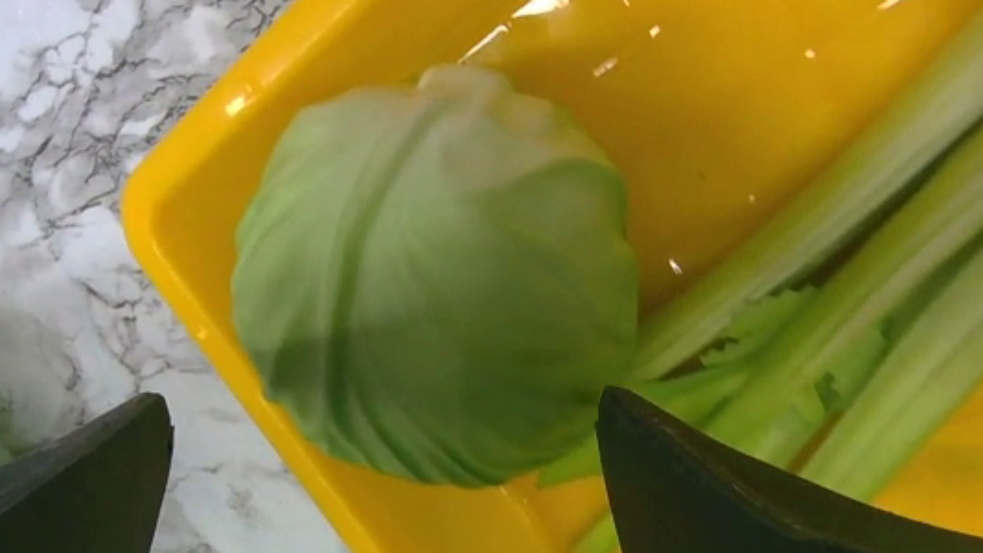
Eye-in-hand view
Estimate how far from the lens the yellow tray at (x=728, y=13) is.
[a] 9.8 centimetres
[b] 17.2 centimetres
b
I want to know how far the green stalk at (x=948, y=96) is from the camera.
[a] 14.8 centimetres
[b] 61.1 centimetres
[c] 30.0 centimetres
a
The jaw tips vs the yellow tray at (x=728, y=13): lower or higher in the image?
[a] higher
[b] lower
b
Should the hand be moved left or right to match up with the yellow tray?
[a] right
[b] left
a
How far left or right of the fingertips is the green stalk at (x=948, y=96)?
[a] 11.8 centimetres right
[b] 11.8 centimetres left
a
